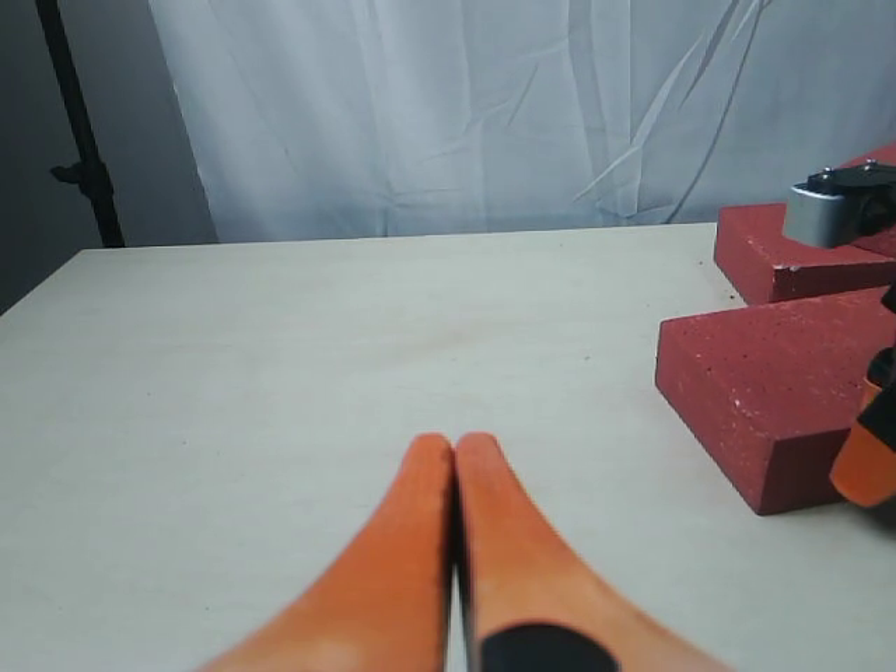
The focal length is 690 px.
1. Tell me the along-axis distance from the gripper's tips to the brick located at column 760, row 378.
Around 24 centimetres
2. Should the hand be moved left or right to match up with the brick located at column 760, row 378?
Right
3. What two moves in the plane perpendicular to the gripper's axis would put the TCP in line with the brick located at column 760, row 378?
Right 17 centimetres, down 10 centimetres
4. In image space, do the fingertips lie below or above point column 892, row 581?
Above
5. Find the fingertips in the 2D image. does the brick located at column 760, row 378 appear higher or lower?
Higher
